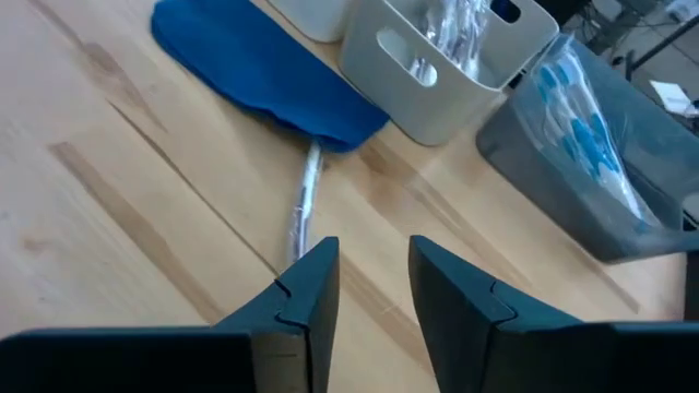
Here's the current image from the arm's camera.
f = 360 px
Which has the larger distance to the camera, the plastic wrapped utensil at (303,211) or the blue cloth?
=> the blue cloth
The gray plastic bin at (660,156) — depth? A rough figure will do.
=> approx. 363 millimetres
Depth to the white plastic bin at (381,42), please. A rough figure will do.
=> approx. 284 millimetres
